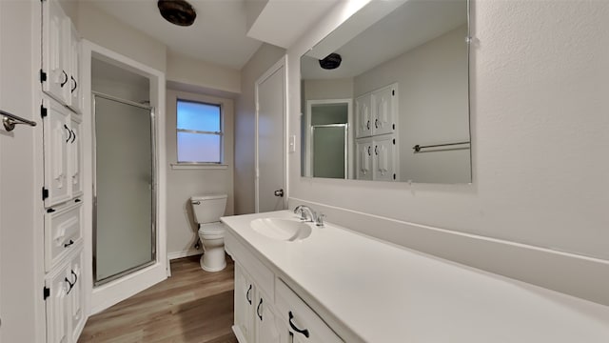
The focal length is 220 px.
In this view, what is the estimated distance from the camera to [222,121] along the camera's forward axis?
119 inches

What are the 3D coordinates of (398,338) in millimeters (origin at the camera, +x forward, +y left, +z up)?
(385, -167, -298)

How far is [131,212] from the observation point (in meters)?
2.28

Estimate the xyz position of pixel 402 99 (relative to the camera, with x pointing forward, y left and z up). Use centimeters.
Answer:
(93, -42, 31)

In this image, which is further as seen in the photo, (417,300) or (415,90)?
(415,90)

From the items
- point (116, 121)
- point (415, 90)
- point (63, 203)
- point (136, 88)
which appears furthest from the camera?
point (136, 88)

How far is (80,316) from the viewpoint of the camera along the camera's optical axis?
1.49m

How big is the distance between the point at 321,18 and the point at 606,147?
1376 mm

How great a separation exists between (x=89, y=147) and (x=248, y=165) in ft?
4.45

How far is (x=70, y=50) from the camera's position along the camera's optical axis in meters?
1.36

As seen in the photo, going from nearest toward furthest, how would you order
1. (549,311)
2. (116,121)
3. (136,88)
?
1. (549,311)
2. (116,121)
3. (136,88)

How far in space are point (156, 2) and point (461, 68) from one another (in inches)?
83.9

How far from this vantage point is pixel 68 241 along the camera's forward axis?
4.35ft

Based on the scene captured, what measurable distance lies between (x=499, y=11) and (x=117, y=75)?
326 centimetres

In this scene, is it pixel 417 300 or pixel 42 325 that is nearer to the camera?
pixel 417 300

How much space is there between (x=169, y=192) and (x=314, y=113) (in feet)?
7.22

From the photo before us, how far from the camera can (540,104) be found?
22.6 inches

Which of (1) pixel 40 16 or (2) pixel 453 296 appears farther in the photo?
(1) pixel 40 16

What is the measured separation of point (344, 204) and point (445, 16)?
902mm

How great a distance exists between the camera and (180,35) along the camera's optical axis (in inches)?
82.0

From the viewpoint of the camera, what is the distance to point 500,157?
0.64 metres

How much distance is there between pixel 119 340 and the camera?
1419 mm

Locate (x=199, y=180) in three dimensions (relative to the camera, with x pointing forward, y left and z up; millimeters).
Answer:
(2838, 1381, -119)
